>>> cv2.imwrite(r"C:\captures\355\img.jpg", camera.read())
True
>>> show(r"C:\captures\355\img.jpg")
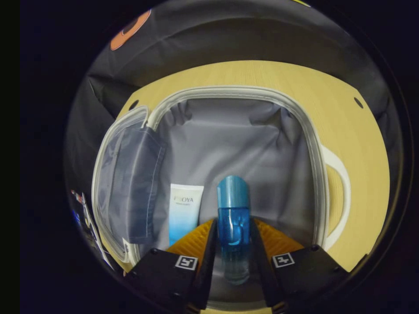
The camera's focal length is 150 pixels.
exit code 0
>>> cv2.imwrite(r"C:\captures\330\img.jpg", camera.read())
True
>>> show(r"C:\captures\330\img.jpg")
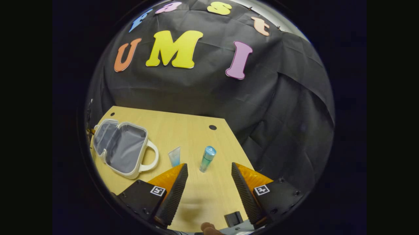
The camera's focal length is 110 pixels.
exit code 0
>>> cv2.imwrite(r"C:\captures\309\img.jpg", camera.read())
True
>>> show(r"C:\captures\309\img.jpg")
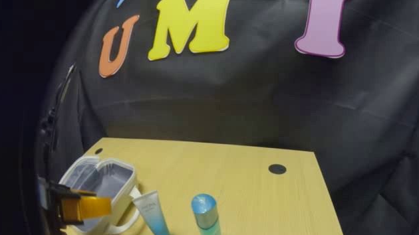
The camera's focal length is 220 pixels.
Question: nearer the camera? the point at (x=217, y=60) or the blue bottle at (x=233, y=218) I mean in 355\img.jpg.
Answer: The nearer one is the blue bottle at (x=233, y=218).

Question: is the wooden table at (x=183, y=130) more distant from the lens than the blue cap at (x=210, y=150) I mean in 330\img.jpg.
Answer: yes

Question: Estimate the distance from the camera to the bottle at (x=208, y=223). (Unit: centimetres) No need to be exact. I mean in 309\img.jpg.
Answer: I'd say 27 centimeters.

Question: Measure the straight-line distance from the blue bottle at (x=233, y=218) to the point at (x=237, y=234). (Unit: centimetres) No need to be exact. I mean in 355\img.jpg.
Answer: My estimate is 2 centimeters.

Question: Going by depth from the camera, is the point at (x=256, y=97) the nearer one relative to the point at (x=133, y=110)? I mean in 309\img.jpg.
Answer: yes

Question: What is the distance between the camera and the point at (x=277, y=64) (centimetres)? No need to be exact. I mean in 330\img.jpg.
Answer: I'd say 64 centimeters.

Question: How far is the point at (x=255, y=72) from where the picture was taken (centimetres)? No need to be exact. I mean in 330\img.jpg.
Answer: The point at (x=255, y=72) sits about 68 centimeters away.

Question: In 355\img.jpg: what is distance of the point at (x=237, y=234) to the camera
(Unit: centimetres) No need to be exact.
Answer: 12 centimeters, roughly.

